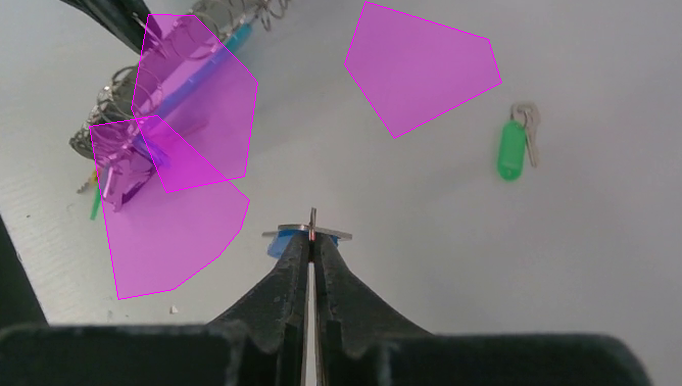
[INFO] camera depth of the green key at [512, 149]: 13.7 inches
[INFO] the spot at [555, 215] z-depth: 13.8 inches
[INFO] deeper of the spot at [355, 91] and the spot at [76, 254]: The spot at [355, 91]
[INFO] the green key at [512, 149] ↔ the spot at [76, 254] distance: 12.6 inches
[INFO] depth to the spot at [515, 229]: 13.5 inches
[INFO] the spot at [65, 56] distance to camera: 11.5 inches
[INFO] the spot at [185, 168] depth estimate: 11.7 inches
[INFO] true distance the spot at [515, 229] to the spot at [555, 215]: 1.5 inches
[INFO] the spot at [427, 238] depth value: 12.8 inches
